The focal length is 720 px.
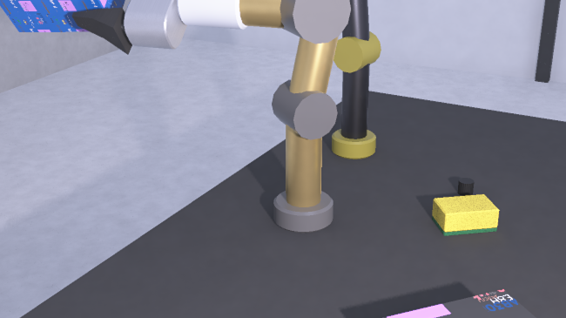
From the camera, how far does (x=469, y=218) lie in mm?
1065

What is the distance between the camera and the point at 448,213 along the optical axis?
1.06 meters

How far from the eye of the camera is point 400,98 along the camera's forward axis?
1672 millimetres

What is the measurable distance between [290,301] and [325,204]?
0.698 ft

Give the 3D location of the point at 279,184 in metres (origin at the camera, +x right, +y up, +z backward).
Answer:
(-0.005, -0.044, -1.244)

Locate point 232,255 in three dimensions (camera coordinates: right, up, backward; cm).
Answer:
(-7.1, -13.7, -102.6)

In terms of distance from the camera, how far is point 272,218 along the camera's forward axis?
1129 mm

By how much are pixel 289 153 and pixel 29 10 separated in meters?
0.41

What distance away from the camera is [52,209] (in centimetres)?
249.2

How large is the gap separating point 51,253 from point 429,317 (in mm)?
1688

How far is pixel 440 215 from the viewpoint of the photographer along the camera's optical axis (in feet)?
3.54

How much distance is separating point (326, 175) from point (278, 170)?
8.8 cm

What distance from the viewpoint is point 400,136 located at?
1.45 metres

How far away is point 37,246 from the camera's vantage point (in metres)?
2.26

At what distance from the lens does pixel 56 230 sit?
7.727 feet

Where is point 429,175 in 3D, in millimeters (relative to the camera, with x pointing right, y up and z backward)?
(261, -30, -1273)
